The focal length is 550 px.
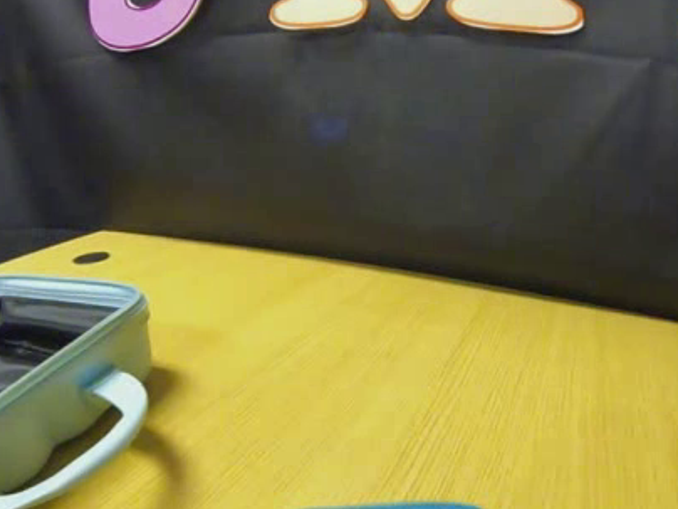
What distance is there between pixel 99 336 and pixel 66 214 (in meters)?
0.669

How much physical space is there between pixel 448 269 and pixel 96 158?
0.598 metres

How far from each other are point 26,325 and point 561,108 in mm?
599

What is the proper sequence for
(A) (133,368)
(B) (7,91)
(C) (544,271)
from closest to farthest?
(A) (133,368)
(C) (544,271)
(B) (7,91)

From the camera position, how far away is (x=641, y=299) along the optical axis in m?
0.573

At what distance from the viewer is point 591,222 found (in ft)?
1.887

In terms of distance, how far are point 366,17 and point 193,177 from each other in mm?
347

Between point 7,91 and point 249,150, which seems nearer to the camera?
point 249,150

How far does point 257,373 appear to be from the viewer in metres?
0.436

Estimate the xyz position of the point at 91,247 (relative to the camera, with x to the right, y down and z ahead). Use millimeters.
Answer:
(-393, -28, 796)

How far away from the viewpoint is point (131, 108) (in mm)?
763

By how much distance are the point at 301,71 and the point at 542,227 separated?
369mm

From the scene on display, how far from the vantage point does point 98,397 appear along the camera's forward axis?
334 millimetres

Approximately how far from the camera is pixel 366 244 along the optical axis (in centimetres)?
68.8

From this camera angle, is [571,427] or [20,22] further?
[20,22]

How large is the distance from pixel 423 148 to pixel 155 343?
38.7cm

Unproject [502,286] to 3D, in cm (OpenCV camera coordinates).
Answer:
(20.1, 4.1, 64.1)

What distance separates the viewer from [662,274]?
55.5 cm

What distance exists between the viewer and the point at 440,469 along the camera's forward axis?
1.020ft

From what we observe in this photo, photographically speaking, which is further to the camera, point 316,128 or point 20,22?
point 20,22

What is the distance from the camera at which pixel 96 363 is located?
332mm

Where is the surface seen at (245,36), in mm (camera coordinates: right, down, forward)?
(-128, -339, 666)

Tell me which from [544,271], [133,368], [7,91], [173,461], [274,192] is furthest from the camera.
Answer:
[7,91]
